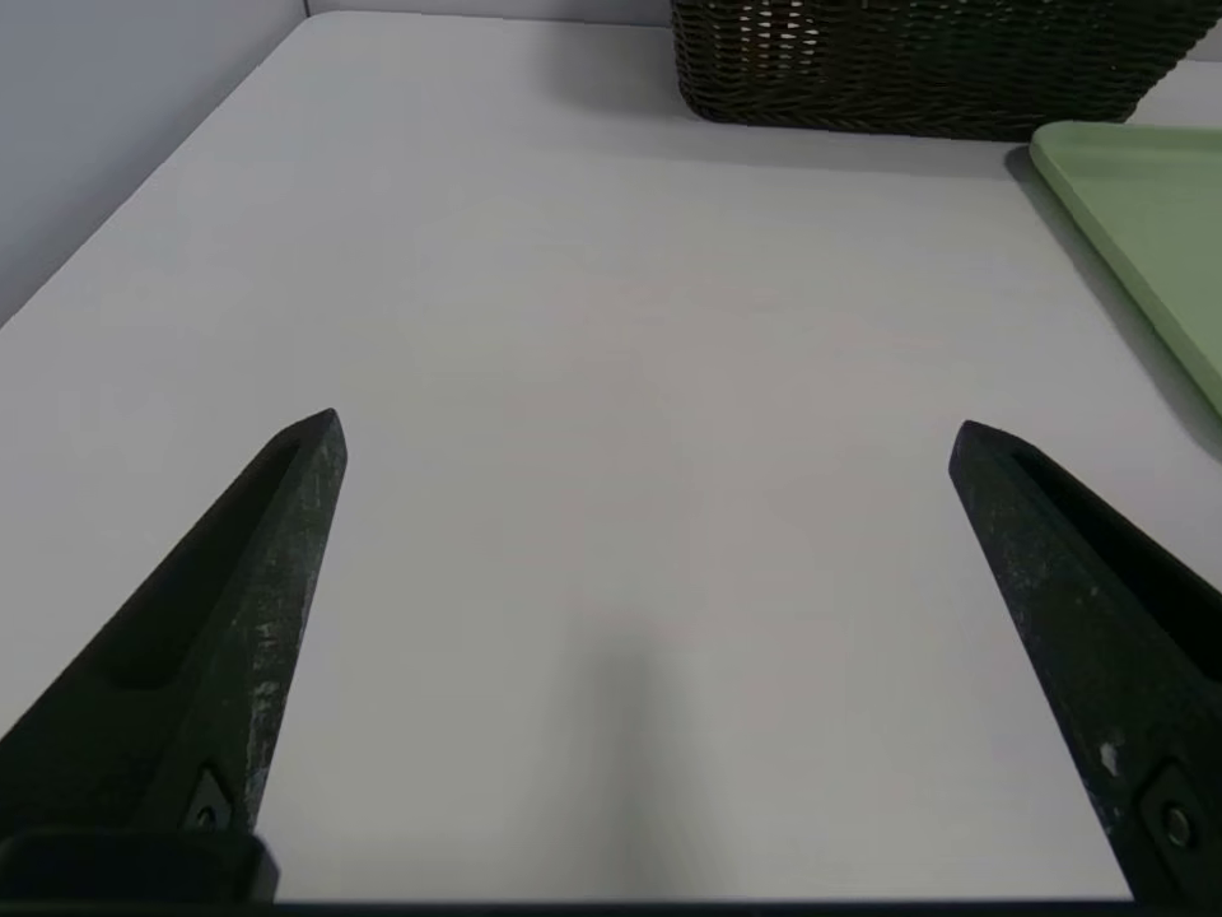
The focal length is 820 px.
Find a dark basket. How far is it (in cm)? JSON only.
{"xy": [942, 77], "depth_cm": 41.0}
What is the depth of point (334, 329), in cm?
29.7
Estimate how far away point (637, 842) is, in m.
0.171
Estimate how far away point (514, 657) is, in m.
0.202
